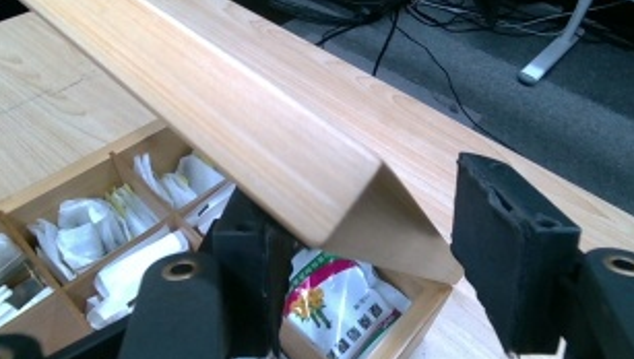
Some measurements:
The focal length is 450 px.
How far away does the surface at column 428, row 100 sit from the point where this was shot?
Options: 0.760 meters | 1.501 meters | 2.961 meters | 0.385 meters
1.501 meters
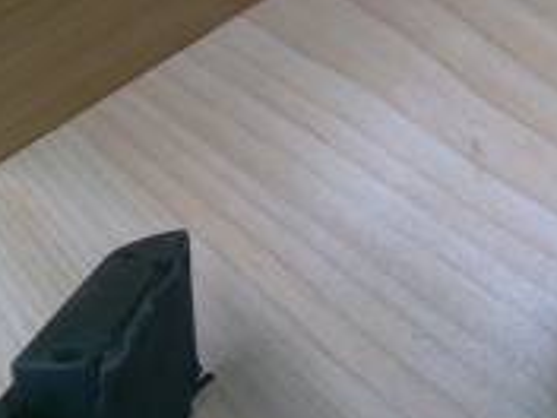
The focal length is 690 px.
How far away does the surface at column 314, row 375 sit from the point where this was shot?
Options: 0.106 meters | 0.067 meters
0.106 meters
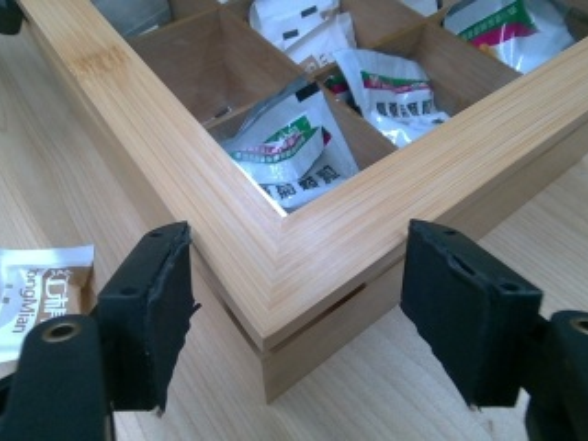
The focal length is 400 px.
How far away does the surface at column 302, row 248 sit from the point where this was shot?
Options: 0.173 meters | 0.051 meters | 0.094 meters
0.094 meters
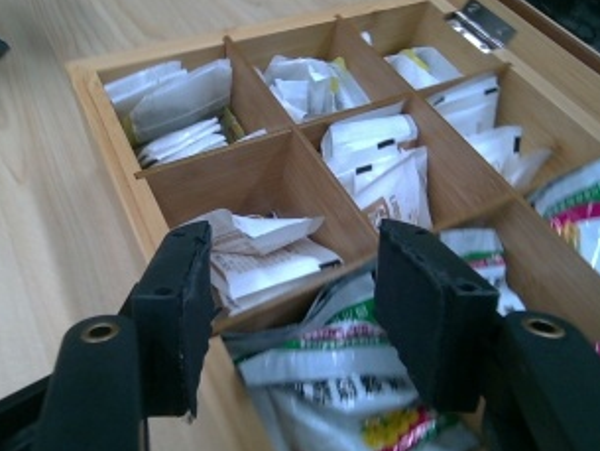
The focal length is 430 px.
How far away does the surface at column 311, row 121 sit from the point where this was shot?
Options: 0.112 meters | 0.193 meters | 0.065 meters
0.193 meters
